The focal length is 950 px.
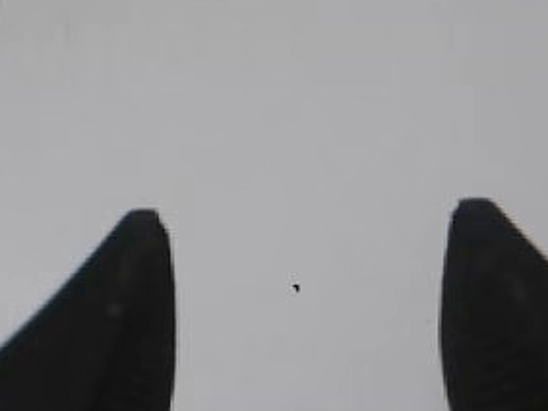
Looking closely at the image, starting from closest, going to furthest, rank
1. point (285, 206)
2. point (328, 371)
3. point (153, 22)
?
point (328, 371)
point (285, 206)
point (153, 22)

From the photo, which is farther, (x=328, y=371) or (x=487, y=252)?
(x=328, y=371)

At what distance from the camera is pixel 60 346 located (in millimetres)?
88

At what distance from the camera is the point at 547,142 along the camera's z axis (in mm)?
388

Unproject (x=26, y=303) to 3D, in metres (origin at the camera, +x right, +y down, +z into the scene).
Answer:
(-0.091, 0.035, 0.364)

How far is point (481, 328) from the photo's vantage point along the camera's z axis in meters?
0.10

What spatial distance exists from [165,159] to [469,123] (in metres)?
0.13

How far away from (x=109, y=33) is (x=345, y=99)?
0.11 meters

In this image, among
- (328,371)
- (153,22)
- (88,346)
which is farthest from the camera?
(153,22)

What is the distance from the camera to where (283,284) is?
1.190ft

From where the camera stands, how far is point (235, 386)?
13.57 inches

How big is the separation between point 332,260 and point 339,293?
0.045 ft

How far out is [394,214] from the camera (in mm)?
375

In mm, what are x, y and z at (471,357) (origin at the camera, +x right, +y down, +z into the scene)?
(22, 17, 108)

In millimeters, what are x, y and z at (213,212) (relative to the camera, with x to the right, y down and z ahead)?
(-24, 2, 379)

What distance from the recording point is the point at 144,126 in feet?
1.31

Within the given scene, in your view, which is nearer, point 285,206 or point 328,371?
point 328,371

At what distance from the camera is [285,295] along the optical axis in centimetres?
36.0

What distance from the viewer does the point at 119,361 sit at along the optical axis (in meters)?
0.09

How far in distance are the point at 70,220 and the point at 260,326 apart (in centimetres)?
8.7

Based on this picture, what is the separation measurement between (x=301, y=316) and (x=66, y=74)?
153 millimetres

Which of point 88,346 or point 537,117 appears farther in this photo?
point 537,117

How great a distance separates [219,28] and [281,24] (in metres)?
0.03
